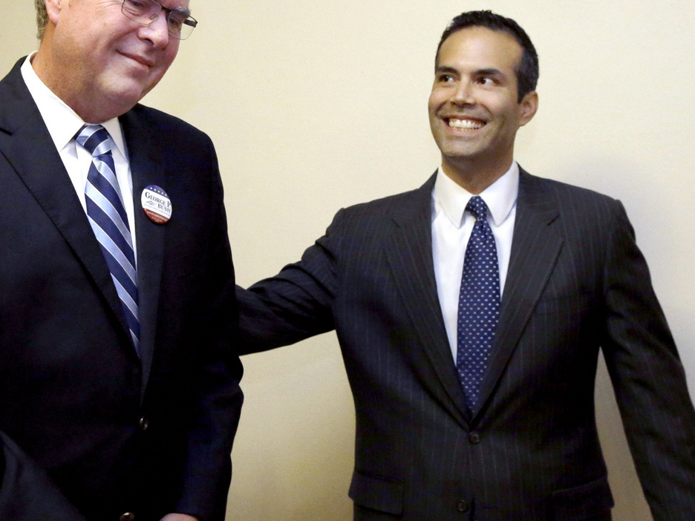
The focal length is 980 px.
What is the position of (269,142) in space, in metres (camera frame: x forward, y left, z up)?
(3.02, 0.24, 0.36)

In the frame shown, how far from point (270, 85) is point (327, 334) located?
79 cm

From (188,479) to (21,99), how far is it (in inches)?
27.1

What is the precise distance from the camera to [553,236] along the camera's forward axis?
2.12m

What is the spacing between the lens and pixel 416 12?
2881 millimetres

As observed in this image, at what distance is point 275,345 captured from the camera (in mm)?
2280

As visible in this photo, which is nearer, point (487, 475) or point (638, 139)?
point (487, 475)

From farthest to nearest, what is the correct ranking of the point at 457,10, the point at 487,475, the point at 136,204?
the point at 457,10
the point at 487,475
the point at 136,204

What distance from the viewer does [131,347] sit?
1.52 metres

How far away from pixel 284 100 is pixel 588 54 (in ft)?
2.97

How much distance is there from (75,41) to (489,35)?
1111 millimetres

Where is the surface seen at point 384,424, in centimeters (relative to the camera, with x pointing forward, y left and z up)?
(208, -8, -35)

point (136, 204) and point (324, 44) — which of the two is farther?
point (324, 44)

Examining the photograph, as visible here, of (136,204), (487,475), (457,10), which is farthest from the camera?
(457,10)

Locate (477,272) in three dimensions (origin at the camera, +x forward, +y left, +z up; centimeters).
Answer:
(211, -28, -2)

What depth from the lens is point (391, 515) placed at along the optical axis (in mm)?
2025

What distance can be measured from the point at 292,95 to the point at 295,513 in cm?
127

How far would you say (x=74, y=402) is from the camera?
147 centimetres

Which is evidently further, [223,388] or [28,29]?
[28,29]

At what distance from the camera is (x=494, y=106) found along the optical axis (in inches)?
87.7

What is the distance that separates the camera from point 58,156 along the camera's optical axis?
1512mm

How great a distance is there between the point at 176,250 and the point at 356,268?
26.5 inches

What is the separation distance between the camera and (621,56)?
8.92 ft
